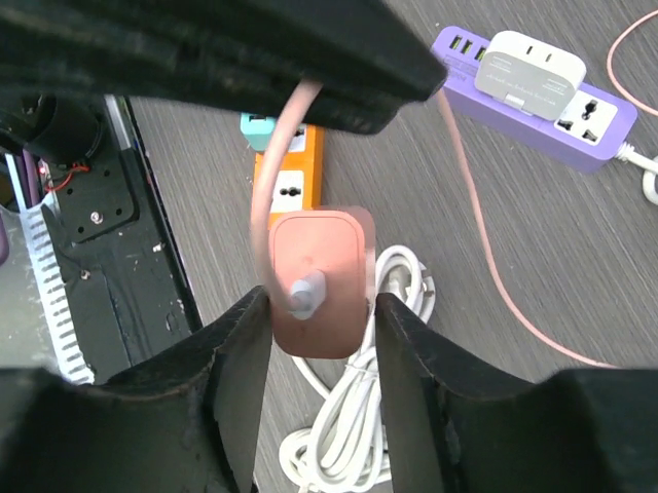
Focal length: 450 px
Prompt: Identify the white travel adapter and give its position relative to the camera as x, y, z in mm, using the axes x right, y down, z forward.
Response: (127, -115, 281)

